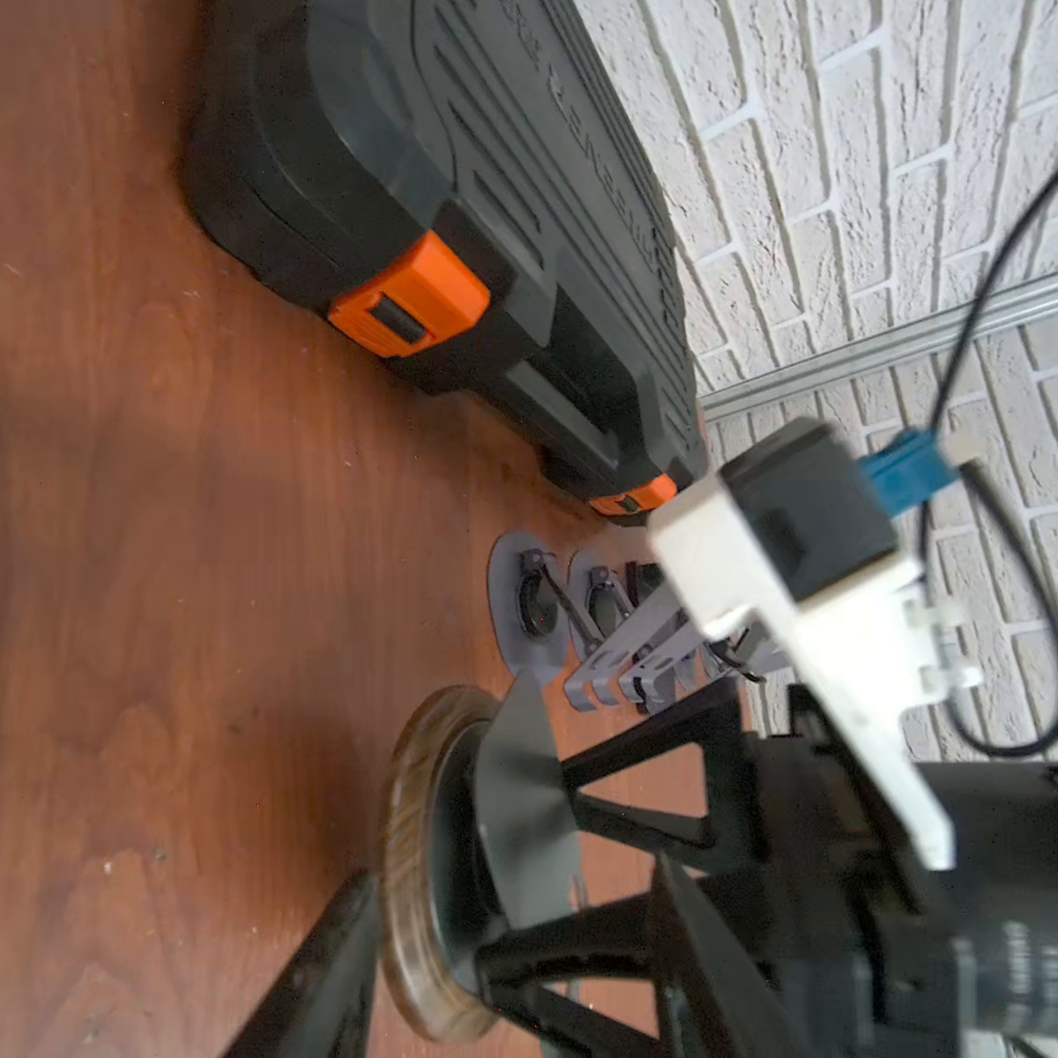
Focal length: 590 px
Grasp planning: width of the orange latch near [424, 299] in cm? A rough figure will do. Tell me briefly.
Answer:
roughly 3 cm
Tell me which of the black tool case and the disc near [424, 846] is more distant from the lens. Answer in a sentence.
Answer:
My answer is the black tool case.
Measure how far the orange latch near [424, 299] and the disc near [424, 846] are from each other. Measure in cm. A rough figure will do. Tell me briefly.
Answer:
About 17 cm apart.
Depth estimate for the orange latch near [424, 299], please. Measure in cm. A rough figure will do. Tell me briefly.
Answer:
Depth: 22 cm.
